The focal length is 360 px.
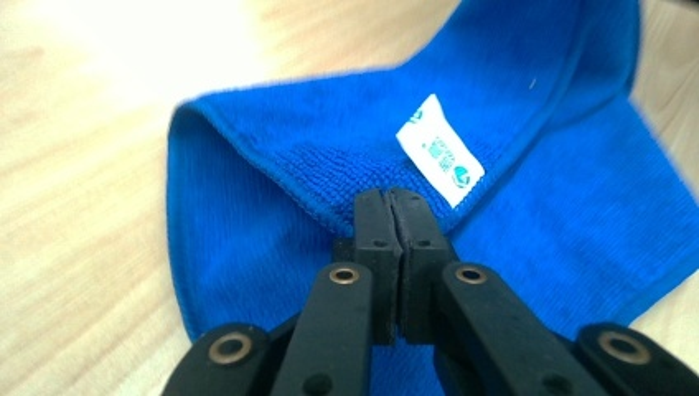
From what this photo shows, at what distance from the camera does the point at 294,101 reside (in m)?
0.148

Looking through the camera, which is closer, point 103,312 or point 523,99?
point 103,312

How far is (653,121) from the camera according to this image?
8.09 inches

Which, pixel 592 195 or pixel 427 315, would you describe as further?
pixel 592 195

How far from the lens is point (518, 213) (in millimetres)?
148

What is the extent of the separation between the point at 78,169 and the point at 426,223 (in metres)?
0.146

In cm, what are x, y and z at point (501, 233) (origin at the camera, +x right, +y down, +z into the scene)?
(5.9, 1.4, 13.9)

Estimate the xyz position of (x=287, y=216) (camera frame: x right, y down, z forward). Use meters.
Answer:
(-0.021, 0.006, 0.120)

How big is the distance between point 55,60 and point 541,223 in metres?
0.249

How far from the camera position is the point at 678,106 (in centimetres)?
21.7

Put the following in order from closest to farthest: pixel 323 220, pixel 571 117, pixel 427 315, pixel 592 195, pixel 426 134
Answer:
pixel 427 315 → pixel 323 220 → pixel 426 134 → pixel 592 195 → pixel 571 117

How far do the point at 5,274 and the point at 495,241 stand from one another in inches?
6.79

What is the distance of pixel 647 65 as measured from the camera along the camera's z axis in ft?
0.791

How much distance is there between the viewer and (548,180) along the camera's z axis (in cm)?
16.3

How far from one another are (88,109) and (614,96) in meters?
0.269

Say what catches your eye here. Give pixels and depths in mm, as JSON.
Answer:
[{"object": "blue cloth", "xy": [272, 216], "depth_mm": 120}, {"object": "white tag", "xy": [440, 149], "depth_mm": 138}]

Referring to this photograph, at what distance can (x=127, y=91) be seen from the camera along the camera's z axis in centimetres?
17.7

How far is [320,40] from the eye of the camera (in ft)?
0.719
